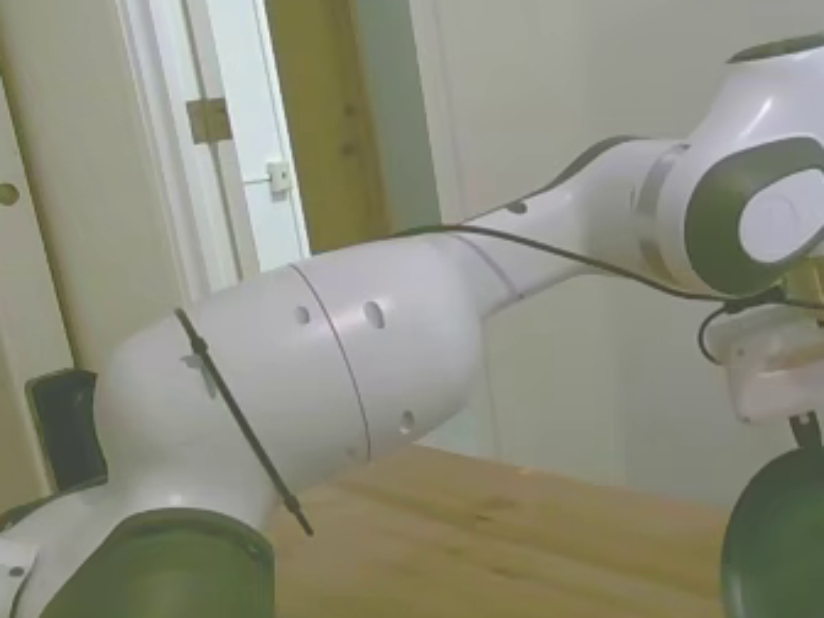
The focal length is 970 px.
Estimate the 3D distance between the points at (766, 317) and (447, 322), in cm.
28.6
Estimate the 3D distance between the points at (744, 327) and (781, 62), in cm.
18.9
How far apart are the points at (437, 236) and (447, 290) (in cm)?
8.8
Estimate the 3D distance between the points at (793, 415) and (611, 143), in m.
0.236
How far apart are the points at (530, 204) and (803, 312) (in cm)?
19.6
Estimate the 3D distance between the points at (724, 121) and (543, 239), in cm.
13.6
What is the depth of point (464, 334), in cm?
49.1
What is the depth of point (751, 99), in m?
0.569
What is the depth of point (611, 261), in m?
0.633
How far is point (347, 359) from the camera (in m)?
0.448
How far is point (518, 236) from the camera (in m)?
0.617
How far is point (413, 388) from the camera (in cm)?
46.7
